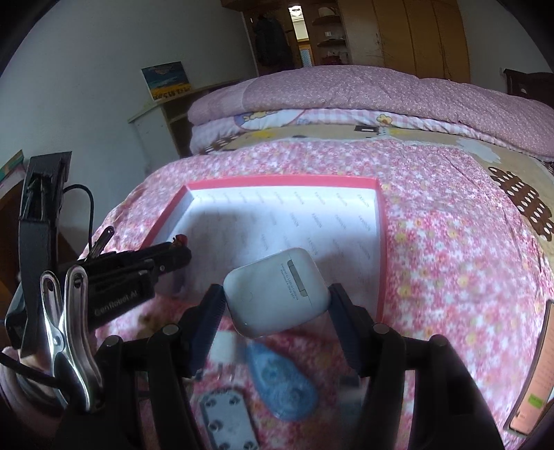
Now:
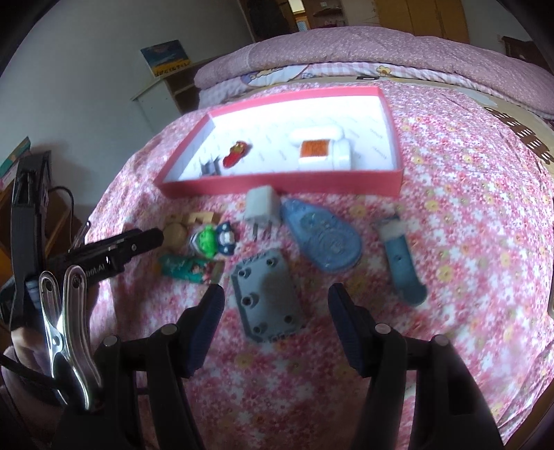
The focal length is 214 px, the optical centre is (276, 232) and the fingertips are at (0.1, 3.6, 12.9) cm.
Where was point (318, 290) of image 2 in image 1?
[273, 429]
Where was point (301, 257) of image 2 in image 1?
[260, 400]
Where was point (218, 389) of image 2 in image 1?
out of view
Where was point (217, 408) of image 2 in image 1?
out of view
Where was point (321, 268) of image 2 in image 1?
[278, 414]
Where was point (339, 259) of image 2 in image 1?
[294, 410]
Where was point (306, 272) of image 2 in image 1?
[264, 414]
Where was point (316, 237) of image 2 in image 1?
[275, 388]
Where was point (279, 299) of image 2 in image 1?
[239, 431]
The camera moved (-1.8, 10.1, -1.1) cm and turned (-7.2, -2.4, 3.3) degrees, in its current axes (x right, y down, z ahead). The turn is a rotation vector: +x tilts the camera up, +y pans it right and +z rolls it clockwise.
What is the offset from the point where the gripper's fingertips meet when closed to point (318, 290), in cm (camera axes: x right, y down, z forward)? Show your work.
Same point in image 1: (273, 429)
Lens distortion: too large to triangulate
Depth: about 14.5 cm
Right of the camera: about 2.9 cm
Down from the camera: about 4.1 cm
From the fingertips = (right, down, depth) - fingertips = (2.9, 4.1, 14.5) - (0.1, 3.6, 12.9) = (2.8, 0.5, 1.6) cm
Would the fingertips close on that exact spot? maybe
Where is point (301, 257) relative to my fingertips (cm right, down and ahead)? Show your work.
Same point in image 1: (260, 400)
Lens distortion: too large to triangulate
Depth: about 16.2 cm
Right of the camera = (x - centre x) * depth / focal length = (301 - 276) * 16.2 / 214 = 1.9 cm
Down from the camera = (y - centre y) * depth / focal length = (257 - 232) * 16.2 / 214 = 1.9 cm
From the fingertips = (right, down, depth) - fingertips = (1.9, 1.9, 16.2) - (0.1, 3.6, 12.9) = (1.8, -1.7, 3.3) cm
Would the fingertips close on that exact spot? no
